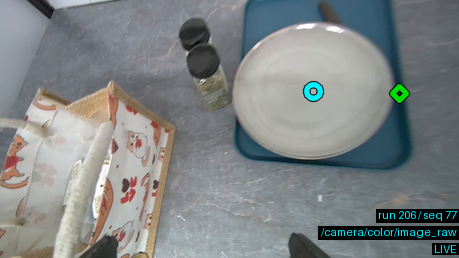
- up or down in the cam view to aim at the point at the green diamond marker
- Up
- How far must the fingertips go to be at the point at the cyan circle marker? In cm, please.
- 27.1 cm
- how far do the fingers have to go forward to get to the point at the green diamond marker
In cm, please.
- 18.3 cm
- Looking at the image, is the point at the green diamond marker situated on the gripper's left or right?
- Right
